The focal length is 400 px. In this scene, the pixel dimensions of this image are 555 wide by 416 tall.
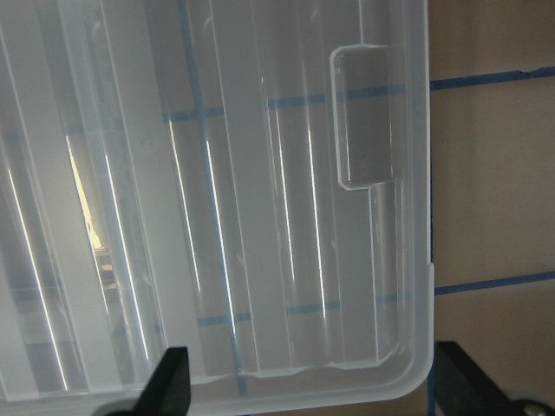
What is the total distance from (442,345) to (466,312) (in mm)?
405

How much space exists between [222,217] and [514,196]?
0.335m

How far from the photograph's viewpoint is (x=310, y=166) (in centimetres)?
44.0

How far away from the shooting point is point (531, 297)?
1.627 ft

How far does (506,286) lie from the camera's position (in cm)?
49.0

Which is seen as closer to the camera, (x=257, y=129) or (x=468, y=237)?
(x=257, y=129)

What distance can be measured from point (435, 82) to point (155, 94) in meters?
0.293

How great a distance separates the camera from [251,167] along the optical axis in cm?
43.7

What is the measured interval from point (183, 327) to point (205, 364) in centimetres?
5.6

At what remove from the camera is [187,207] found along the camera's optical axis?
1.454 feet

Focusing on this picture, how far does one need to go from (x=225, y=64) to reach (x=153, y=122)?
0.095m

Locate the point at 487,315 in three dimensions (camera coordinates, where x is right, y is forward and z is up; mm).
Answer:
(258, 499, -134)

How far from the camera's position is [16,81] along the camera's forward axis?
0.401m

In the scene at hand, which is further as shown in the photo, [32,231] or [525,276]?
[525,276]

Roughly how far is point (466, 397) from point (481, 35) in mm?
410

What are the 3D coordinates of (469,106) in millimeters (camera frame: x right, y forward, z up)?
(205, 434, 110)

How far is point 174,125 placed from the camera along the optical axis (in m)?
0.421

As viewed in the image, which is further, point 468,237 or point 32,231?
point 468,237

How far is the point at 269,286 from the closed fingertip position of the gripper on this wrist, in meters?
0.314

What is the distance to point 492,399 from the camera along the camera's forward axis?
0.110 meters

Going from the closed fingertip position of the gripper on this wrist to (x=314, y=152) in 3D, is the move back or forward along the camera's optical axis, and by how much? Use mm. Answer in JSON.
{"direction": "forward", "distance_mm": 277}

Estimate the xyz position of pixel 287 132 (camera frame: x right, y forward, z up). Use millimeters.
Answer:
(9, 430, 81)

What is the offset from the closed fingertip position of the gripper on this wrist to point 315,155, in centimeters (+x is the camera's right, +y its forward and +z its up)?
(2.7, 27.8, 11.5)

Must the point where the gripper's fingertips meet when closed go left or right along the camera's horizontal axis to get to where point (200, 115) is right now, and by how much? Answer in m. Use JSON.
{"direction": "left", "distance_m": 0.094}

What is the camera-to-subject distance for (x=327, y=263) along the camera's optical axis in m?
0.469
